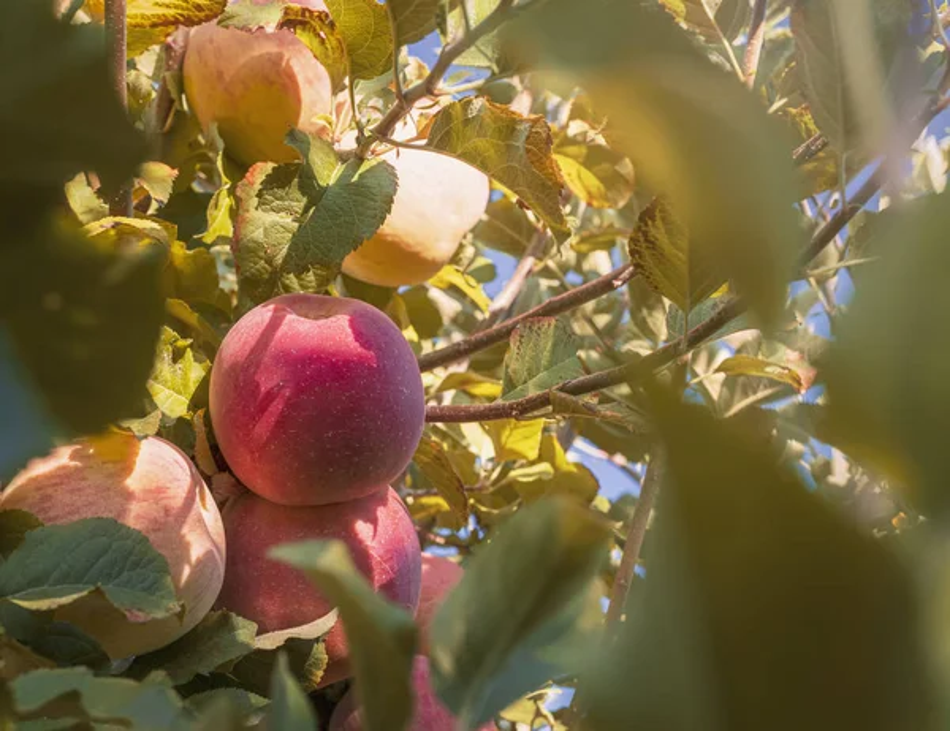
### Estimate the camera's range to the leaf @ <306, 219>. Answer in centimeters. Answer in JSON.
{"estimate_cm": 54.6}

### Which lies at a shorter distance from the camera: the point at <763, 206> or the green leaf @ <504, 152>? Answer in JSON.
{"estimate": "point at <763, 206>"}

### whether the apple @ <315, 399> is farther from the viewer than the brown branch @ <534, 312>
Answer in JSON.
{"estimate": false}

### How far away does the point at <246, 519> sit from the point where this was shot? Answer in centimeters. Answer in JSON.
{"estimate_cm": 56.2}

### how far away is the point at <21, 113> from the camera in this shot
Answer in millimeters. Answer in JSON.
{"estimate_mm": 303}

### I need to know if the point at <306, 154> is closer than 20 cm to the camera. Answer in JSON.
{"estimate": false}

